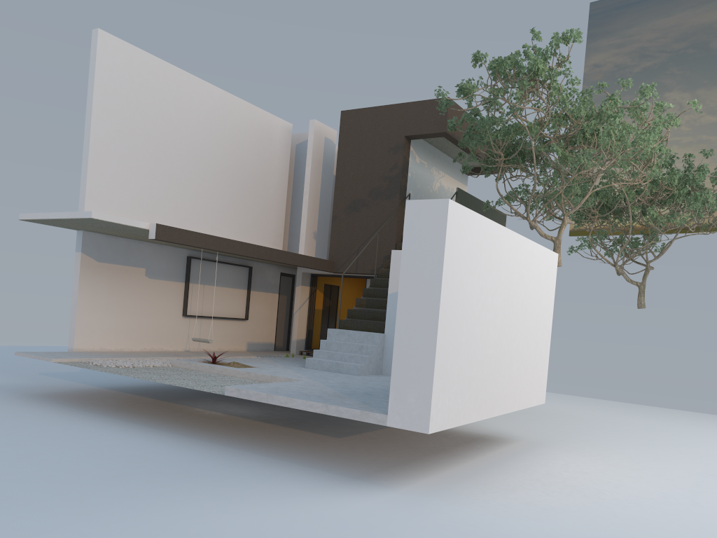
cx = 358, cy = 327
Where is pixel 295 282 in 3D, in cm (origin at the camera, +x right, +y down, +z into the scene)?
(-166, -119, 1637)

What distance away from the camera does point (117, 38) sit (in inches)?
448

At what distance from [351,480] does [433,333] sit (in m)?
1.83

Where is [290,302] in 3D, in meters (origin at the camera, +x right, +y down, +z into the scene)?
(-1.79, -0.65, 16.34)

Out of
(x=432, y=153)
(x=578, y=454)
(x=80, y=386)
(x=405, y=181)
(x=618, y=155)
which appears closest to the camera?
(x=578, y=454)

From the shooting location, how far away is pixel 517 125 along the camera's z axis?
10.9m

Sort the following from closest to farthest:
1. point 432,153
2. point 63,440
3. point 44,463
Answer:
point 44,463, point 63,440, point 432,153

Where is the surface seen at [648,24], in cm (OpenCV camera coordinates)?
(1034, -1078, 2202)

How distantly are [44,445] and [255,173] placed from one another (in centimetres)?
929

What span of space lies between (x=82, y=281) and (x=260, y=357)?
12.9ft

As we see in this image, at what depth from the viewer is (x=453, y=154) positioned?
50.0 ft

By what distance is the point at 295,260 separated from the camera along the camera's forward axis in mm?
13159

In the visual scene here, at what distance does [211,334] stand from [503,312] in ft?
26.4

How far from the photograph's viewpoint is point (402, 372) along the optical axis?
251 inches

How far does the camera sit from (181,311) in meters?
13.2

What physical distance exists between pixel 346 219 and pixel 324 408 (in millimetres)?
8080

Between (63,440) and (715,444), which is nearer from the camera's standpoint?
(63,440)

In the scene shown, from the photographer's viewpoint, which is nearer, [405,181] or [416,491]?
[416,491]

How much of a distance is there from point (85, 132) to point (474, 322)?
8246 millimetres

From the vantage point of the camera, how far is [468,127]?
40.9 feet

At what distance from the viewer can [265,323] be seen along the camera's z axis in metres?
15.5

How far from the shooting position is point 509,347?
8071 millimetres

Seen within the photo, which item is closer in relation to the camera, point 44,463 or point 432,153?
point 44,463
